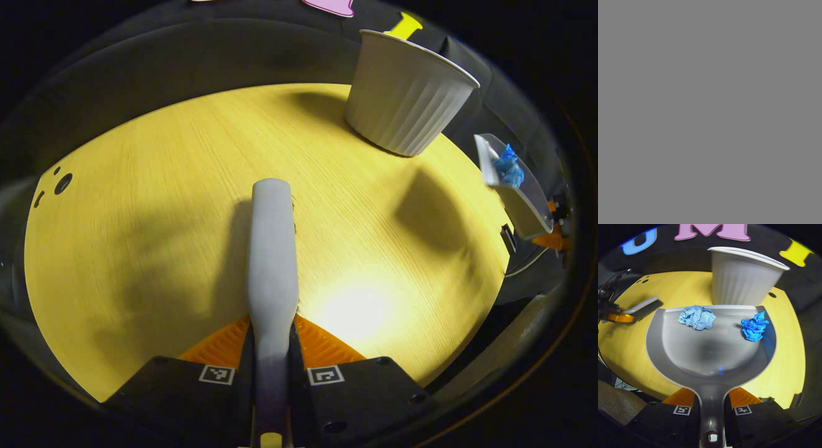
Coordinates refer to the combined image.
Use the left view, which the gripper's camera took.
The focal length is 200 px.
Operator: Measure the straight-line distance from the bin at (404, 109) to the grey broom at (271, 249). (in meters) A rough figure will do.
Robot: 0.28 m
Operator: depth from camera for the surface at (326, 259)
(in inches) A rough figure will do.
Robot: 8 in
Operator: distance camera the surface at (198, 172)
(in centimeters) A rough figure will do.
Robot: 21 cm
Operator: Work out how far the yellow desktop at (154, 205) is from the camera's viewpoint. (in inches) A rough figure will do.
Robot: 7 in
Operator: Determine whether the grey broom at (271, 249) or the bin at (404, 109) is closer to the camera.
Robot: the grey broom
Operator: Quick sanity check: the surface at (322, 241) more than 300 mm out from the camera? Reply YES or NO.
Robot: NO
